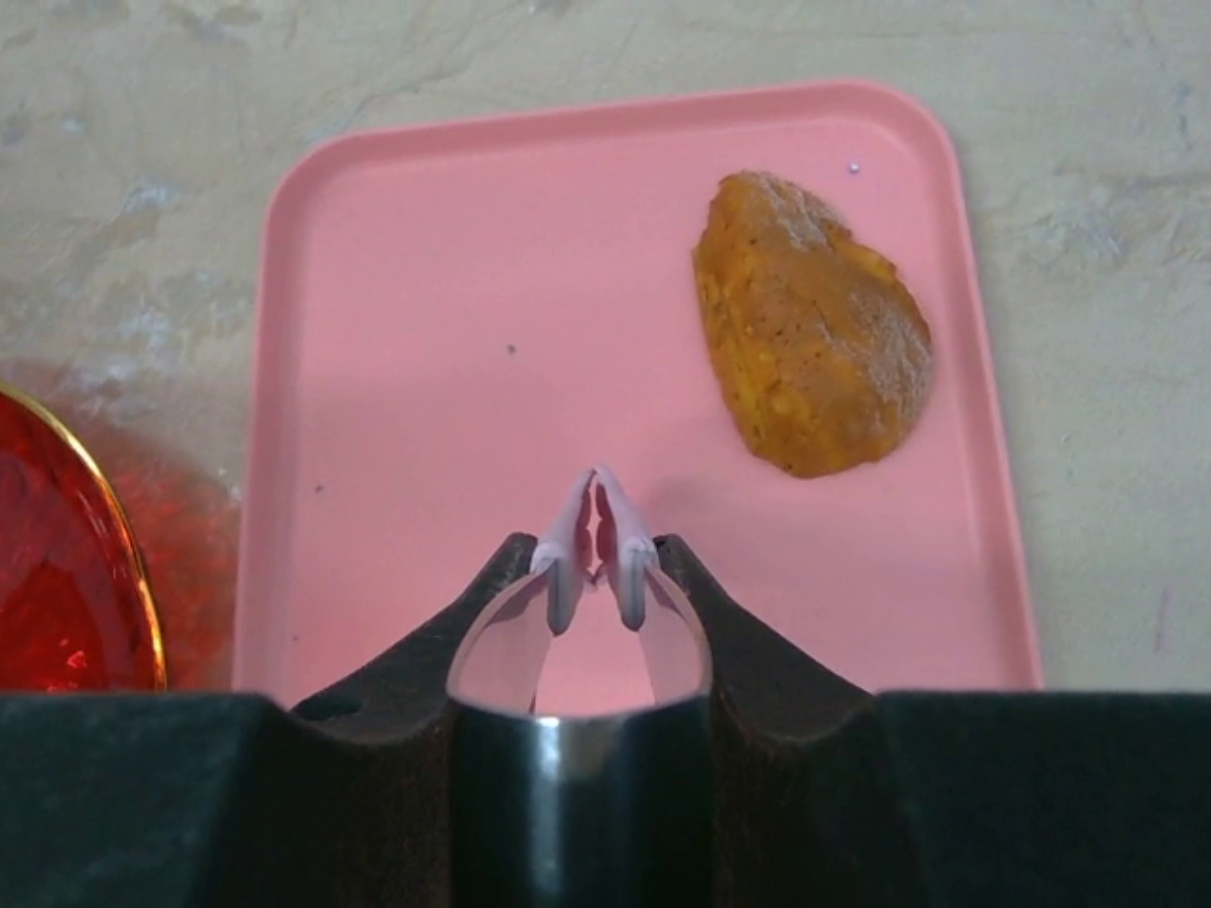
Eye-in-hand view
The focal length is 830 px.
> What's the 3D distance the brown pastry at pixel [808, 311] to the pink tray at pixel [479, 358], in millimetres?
102 millimetres
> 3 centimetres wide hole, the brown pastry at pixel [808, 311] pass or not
no
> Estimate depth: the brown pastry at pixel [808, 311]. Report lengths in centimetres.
22.7 centimetres
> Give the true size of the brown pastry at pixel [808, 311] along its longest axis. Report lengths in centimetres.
9.2 centimetres
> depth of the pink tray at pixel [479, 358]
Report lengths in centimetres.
26.0 centimetres
